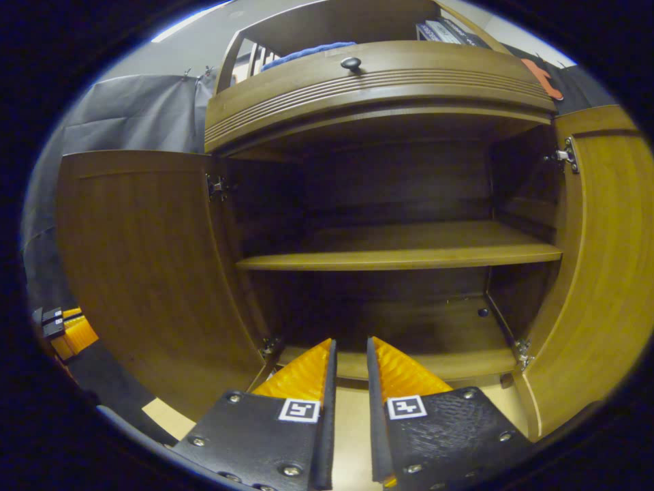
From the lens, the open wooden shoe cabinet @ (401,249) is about 28.9 centimetres away.
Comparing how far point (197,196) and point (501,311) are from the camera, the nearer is point (197,196).
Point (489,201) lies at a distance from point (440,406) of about 56.8 centimetres.
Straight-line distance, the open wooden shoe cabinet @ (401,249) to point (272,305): 30.2 centimetres.
